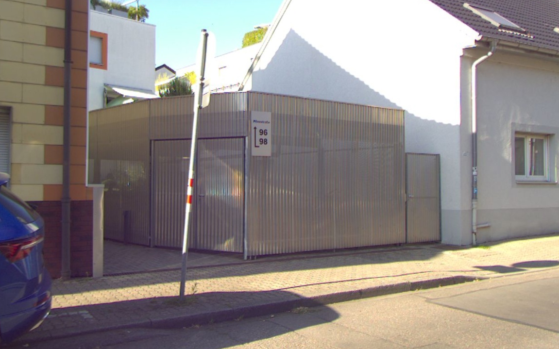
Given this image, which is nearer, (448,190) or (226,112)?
(226,112)

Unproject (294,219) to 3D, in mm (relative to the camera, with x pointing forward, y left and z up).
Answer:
(11436, -314, -1008)

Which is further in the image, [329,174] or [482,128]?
[482,128]

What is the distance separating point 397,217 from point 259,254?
3.86m

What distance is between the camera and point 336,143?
33.2ft

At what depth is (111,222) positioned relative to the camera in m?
10.4

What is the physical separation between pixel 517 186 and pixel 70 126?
36.9 ft

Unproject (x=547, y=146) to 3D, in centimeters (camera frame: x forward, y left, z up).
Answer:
(1420, -731, 75)

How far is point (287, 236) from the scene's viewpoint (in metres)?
9.27

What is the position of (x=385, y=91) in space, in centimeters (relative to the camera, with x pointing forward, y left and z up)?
(1321, -281, 213)

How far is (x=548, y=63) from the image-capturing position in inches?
543

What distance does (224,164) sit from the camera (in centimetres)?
883

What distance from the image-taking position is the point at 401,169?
11290 millimetres

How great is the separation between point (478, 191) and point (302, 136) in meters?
5.22

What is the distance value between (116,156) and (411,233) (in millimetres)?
6974

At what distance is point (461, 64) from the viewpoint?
1191 cm

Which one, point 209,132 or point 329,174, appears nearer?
point 209,132

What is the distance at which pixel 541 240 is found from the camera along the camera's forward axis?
42.2 ft

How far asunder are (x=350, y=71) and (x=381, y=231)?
17.2 ft

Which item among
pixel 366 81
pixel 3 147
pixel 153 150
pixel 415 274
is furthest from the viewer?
pixel 366 81

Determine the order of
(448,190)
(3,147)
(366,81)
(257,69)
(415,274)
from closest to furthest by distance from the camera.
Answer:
(3,147) → (415,274) → (448,190) → (366,81) → (257,69)

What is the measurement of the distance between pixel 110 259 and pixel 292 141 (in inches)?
164

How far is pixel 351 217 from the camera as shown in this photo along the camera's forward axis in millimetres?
10355
